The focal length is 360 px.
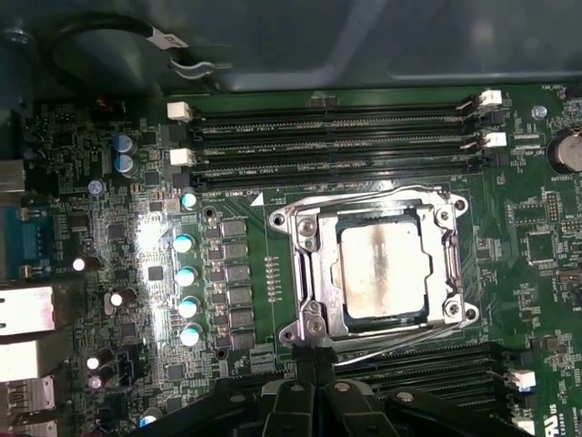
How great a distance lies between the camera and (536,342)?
0.625 ft

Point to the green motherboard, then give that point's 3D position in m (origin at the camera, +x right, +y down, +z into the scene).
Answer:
(235,355), at (-0.026, 0.063, 0.172)

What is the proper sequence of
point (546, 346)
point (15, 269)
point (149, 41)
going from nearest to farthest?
point (149, 41)
point (15, 269)
point (546, 346)

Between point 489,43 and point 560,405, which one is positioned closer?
point 489,43

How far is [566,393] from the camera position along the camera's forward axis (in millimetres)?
193

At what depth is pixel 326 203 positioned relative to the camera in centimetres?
17.7

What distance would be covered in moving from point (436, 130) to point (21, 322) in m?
0.20

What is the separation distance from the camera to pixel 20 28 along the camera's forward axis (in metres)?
0.11

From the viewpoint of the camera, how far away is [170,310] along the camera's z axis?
0.17 meters

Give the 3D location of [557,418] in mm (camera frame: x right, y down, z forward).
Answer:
(144, 105, 191)

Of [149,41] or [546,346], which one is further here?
[546,346]

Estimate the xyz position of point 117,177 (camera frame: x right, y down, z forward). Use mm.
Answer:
(-82, -21, 169)

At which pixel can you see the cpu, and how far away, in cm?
(386, 269), 17.4 cm

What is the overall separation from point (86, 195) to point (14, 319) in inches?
2.36

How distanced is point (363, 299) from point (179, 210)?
97 mm

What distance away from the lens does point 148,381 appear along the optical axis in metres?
0.17

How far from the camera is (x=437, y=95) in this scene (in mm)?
188

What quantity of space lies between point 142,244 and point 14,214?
54 millimetres

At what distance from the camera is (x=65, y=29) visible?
0.362 feet
